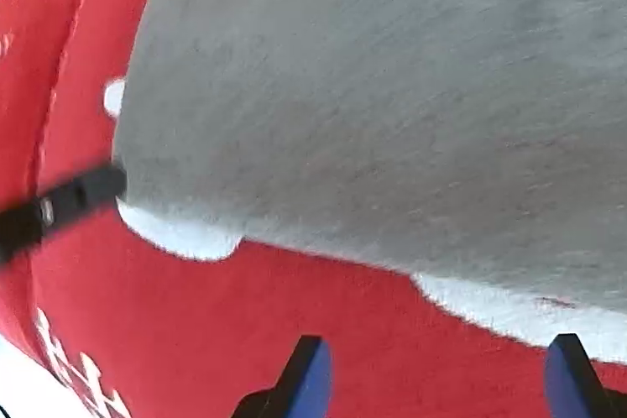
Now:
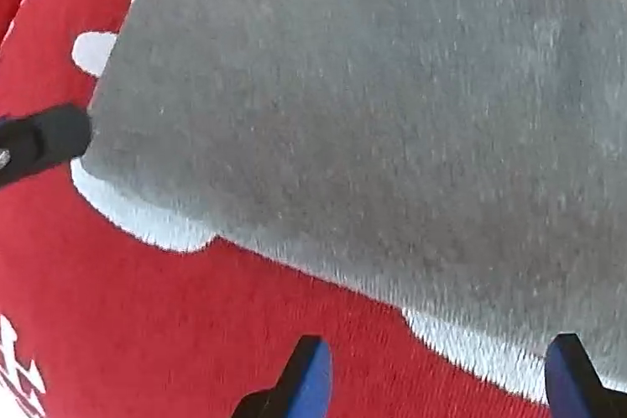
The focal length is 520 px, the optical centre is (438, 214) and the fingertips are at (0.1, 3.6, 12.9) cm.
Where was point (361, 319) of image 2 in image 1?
[375, 291]
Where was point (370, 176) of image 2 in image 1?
[353, 149]
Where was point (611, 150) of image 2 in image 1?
[578, 66]
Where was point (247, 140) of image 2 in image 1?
[244, 144]
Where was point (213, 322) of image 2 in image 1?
[252, 321]
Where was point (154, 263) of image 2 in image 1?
[195, 276]
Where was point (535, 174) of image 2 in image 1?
[505, 108]
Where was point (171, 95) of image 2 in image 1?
[177, 119]
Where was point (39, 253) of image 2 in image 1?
[106, 292]
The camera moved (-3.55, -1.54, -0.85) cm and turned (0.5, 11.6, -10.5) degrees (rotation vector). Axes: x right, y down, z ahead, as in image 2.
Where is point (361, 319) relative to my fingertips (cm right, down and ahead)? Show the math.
Match in image 1: (375, 291)
Lens distortion: small
With the camera's turn undone = (375, 291) rotated by (-0.5, -11.6, 10.5) degrees = (250, 276)
Disparity in x = 250 - 361 = -111 px
Pixels from centre = 250 - 438 = -188 px
Depth = (focal length * move right - pixels from centre * move ahead) / disparity = (520 * (-3.55) - (-188) * (-0.85)) / (-111) = (-1846 - 159.8) / (-111) = -2005.8 / (-111) = 18.1 cm
Right of the camera = (x - centre x) * depth / focal length = (361 - 438) * 18.1 / 520 = -2.7 cm
Down from the camera = (y - centre y) * depth / focal length = (319 - 214) * 18.1 / 520 = 3.7 cm
Offset = (right, down, depth) - fingertips = (-2.7, 3.7, 18.1) - (0.1, 3.6, 12.9) = (-2.8, 0.1, 5.2) cm
Between the fingers? no
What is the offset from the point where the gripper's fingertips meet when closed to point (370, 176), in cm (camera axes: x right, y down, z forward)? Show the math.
Match in image 1: (353, 149)
Lens distortion: small
With the camera's turn undone = (353, 149) rotated by (-0.5, -11.6, 10.5) degrees = (254, 125)
Disparity in x = 254 - 370 = -116 px
Pixels from centre = 254 - 438 = -184 px
Depth = (focal length * move right - pixels from centre * move ahead) / disparity = (520 * (-3.55) - (-184) * (-0.85)) / (-116) = (-1846 - 156.4) / (-116) = -2002.4 / (-116) = 17.3 cm
Right of the camera = (x - centre x) * depth / focal length = (370 - 438) * 17.3 / 520 = -2.3 cm
Down from the camera = (y - centre y) * depth / focal length = (176 - 214) * 17.3 / 520 = -1.3 cm
Offset = (right, down, depth) - fingertips = (-2.3, -1.3, 17.3) - (0.1, 3.6, 12.9) = (-2.4, -4.9, 4.4) cm
Between the fingers? no
